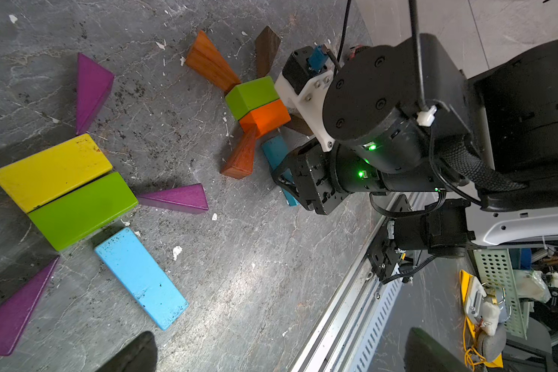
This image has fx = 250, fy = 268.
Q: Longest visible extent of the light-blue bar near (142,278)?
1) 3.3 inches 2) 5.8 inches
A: 1
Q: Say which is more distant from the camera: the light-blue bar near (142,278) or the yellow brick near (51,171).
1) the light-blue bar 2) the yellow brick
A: 1
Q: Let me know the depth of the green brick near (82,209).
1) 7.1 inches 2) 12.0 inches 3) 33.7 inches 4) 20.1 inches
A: 1
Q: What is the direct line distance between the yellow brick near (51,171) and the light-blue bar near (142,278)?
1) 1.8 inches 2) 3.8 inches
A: 2
